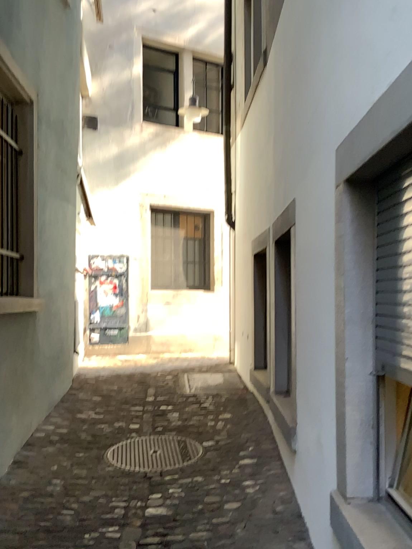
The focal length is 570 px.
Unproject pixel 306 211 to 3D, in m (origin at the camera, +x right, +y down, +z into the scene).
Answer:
(0.49, -0.30, 2.76)

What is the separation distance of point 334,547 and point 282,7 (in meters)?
3.42

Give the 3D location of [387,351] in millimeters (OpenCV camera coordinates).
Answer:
(598, 252, 1855)

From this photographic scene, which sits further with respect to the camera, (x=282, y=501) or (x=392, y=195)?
(x=282, y=501)

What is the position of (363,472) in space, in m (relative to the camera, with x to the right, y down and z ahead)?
(0.56, 0.71, 2.01)

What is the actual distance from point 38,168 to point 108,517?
2.87m

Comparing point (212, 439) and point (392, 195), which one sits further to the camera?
point (212, 439)

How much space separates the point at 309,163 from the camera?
2.69 meters

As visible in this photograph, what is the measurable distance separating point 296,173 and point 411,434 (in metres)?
1.73

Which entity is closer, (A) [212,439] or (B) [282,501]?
(B) [282,501]

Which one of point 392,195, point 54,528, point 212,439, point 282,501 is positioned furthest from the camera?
point 212,439

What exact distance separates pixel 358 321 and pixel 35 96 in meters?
3.56

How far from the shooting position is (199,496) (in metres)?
3.23

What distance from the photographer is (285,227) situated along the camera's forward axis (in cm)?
389

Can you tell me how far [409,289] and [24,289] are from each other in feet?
10.8

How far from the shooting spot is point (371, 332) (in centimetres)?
204

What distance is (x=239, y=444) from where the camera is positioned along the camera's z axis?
4107 mm

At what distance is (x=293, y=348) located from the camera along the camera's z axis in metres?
3.51

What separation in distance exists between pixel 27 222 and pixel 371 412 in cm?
320

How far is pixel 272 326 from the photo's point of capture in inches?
171

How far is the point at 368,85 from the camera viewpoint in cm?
170

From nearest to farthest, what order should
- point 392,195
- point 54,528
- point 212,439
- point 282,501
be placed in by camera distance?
1. point 392,195
2. point 54,528
3. point 282,501
4. point 212,439

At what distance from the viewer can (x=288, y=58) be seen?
147 inches
